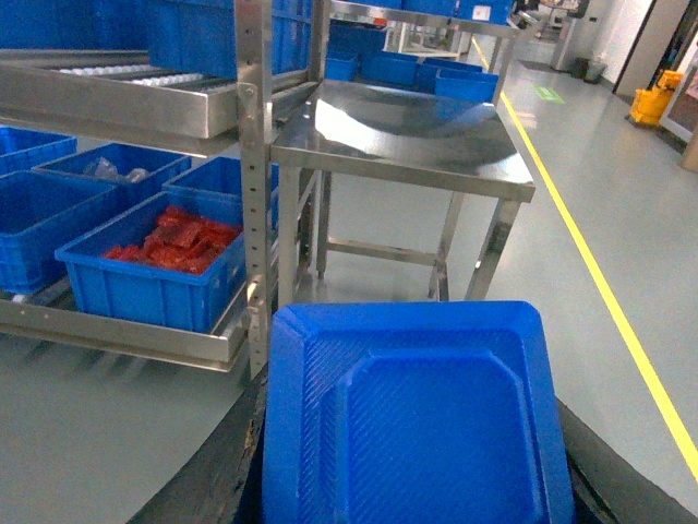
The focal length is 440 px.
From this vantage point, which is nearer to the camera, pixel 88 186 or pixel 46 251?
pixel 46 251

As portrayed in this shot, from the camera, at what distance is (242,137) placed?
86.2 centimetres

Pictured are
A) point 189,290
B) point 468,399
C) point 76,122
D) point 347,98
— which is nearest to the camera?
point 468,399

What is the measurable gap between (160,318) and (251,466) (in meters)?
1.074

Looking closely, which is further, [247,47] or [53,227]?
[53,227]

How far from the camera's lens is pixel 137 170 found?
167.5 centimetres

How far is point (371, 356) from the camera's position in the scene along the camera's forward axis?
68 mm

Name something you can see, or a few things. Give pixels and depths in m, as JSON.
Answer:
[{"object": "bottom shelf", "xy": [121, 333], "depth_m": 1.048}]

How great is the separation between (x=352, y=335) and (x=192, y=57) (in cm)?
128.4

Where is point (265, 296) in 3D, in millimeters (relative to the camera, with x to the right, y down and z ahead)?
(-235, 60, 1114)

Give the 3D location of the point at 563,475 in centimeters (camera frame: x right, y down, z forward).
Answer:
(3.1, 3.1, 6.7)

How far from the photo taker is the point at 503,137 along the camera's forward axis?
113.3cm

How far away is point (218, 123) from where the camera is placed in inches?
29.69

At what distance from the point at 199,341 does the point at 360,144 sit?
59.1 centimetres

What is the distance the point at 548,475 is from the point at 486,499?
0.034 ft

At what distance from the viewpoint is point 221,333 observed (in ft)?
3.607

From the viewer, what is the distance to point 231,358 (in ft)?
3.608

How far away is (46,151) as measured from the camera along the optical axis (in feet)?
5.466
